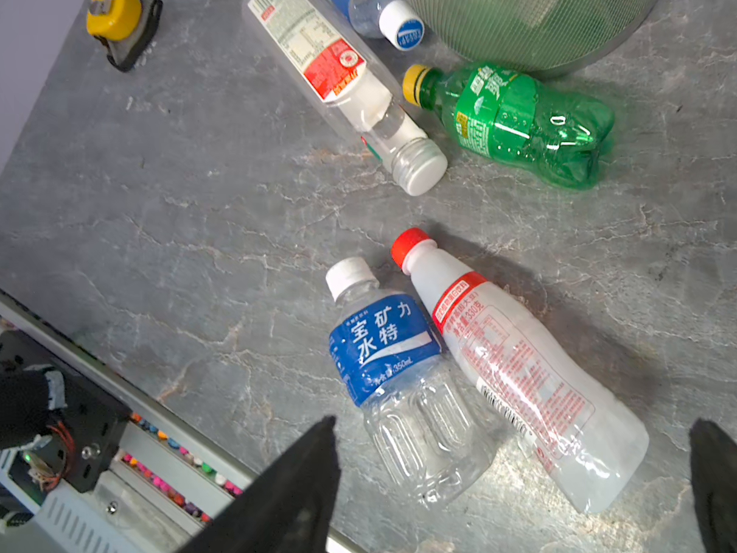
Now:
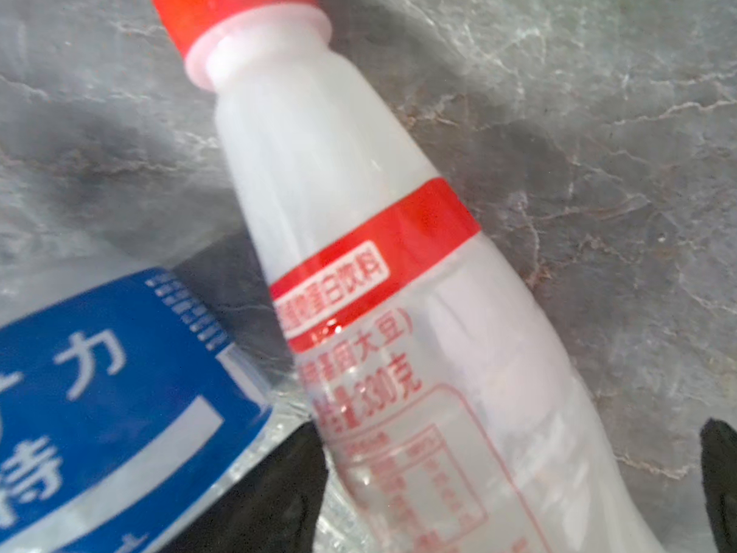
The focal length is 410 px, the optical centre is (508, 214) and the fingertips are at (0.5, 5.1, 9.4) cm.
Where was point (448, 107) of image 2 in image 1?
[512, 243]
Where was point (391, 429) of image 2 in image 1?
[476, 348]
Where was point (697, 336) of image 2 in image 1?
[618, 338]
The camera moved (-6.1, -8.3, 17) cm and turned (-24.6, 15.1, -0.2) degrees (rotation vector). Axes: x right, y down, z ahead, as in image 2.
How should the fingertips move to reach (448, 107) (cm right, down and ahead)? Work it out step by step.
Same point in image 1: (512, 243)
Lens distortion: small
Corrected for the turn = (512, 243) rotated by (24.6, -15.1, 0.2) degrees = (397, 57)
Parallax in x = 397 - 448 = -51 px
Pixels from centre = 397 - 508 = -111 px
Depth = (focal length * move right - pixels from centre * move ahead) / parallax = (410 * (-6.1) - (-111) * 17) / (-51) = (-2501 - (-1887)) / (-51) = -614 / (-51) = 12.0 cm
Right of the camera ~ -1.8 cm
Down from the camera ~ -2.9 cm
From the fingertips = (right, down, depth) - fingertips = (-1.8, -2.9, 12.0) - (0.5, 5.1, 9.4) = (-2.3, -8.0, 2.6) cm
Would closing now pinch that exact spot? no
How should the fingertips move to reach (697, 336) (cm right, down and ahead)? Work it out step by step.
Same point in image 1: (618, 338)
Lens distortion: small
Corrected for the turn = (618, 338) rotated by (24.6, -15.1, 0.2) degrees = (504, 156)
Parallax in x = 504 - 697 = -193 px
Pixels from centre = 504 - 508 = -4 px
Depth = (focal length * move right - pixels from centre * move ahead) / parallax = (410 * (-6.1) - (-4) * 17) / (-193) = (-2501 - (-68)) / (-193) = -2433 / (-193) = 12.6 cm
Right of the camera ~ 5.8 cm
Down from the camera ~ 3.5 cm
From the fingertips = (right, down, depth) - fingertips = (5.8, 3.5, 12.6) - (0.5, 5.1, 9.4) = (5.3, -1.6, 3.2) cm
Would closing now pinch that exact spot? no
